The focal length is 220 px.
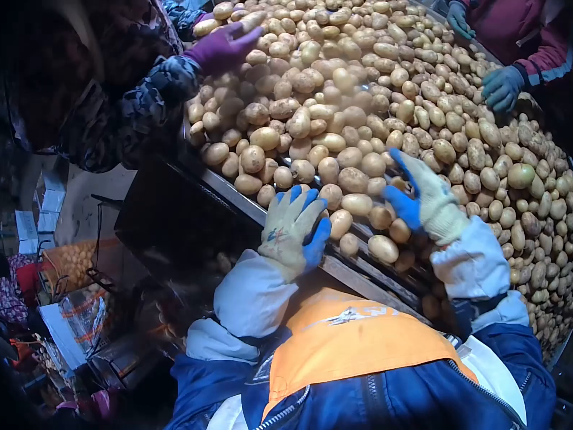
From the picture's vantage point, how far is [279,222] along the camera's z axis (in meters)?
0.35

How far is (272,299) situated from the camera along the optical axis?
31.0 centimetres

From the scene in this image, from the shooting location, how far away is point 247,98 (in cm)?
42.8

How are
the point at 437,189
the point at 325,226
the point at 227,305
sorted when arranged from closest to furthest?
the point at 437,189
the point at 227,305
the point at 325,226

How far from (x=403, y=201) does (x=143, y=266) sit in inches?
22.44

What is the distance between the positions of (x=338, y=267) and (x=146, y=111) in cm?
41.6

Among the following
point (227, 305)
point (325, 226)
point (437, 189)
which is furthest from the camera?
point (325, 226)

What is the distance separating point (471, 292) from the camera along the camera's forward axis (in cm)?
21.1

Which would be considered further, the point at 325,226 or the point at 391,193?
the point at 325,226

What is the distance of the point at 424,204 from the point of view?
0.882ft

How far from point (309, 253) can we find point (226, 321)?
0.562 ft

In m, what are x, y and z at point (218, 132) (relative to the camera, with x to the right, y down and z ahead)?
(-0.154, -0.181, 0.452)

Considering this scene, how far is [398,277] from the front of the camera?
0.42 metres

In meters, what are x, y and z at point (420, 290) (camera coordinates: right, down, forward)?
(0.300, 0.175, 0.410)

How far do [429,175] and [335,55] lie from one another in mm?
412

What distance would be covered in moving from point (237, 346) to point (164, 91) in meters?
0.40

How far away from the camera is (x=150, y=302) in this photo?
60.5cm

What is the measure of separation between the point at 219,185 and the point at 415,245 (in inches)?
17.00

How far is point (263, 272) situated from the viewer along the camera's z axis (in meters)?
0.32

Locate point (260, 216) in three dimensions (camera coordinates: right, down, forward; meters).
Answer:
(-0.049, 0.003, 0.408)

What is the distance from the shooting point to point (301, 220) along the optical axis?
339mm

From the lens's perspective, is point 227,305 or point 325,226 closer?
point 227,305
